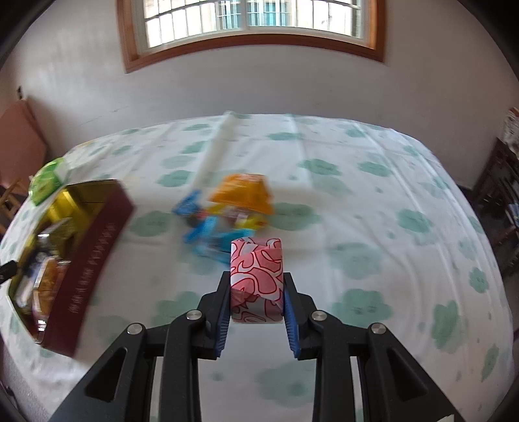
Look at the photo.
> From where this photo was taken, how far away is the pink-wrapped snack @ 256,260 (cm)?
11.1 centimeters
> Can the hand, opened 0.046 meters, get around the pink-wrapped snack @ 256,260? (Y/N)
Y
